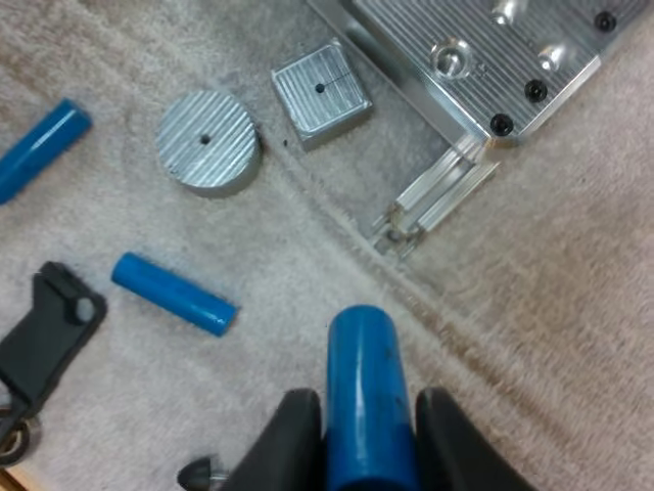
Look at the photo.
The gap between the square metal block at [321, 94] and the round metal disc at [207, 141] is 1.7 centimeters.
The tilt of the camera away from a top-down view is 5°.
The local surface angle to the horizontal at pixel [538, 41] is 2°.
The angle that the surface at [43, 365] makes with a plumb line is 84°.
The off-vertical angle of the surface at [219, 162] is 88°.
